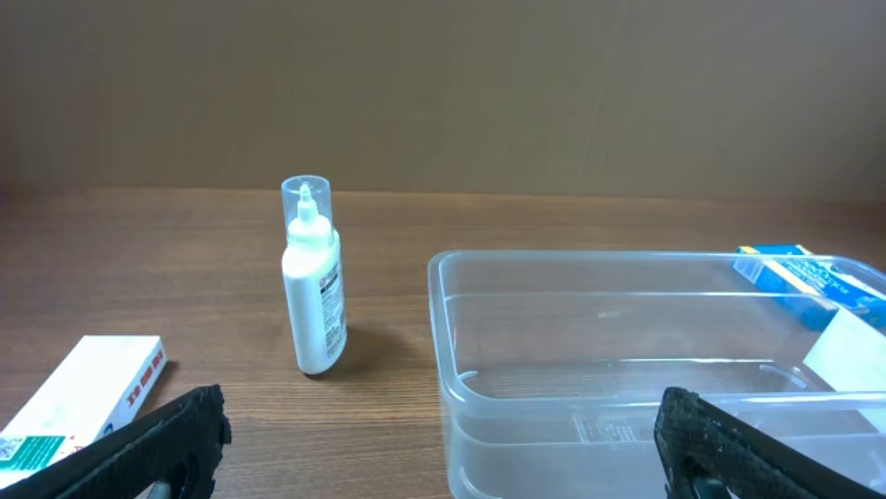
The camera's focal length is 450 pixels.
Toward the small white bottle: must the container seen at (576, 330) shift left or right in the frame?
Left.

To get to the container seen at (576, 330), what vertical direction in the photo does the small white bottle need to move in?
Down.

